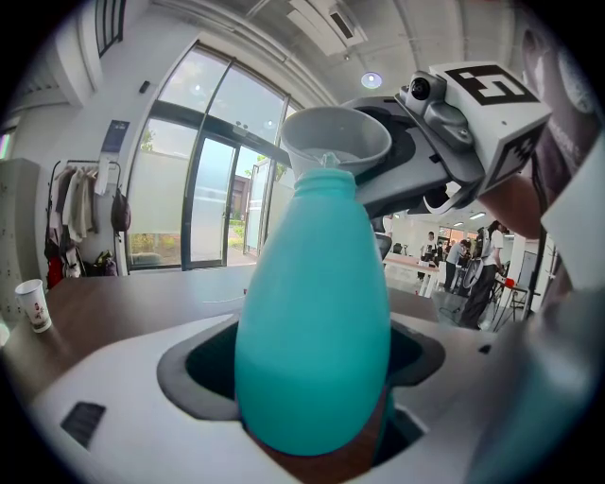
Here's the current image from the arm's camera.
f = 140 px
- camera range to the spot at pixel <260, 204>: 3.0 m.
- camera-to-spot at pixel <286, 178> distance: 3.2 m.
- viewer distance to the spot at pixel <199, 203>: 2.0 m.
- the spot at pixel <246, 252> z distance from camera: 3.3 m.
- farther from lens, the spot at pixel <250, 137> or the spot at pixel <189, 197>: The spot at pixel <250, 137>.
- measured distance the spot at pixel <216, 229> to the spot at pixel <189, 197>: 0.7 m.
- the spot at pixel <216, 229> camera range: 2.3 m.
- the spot at pixel <286, 178>–the spot at pixel <260, 204> distance: 0.9 m.
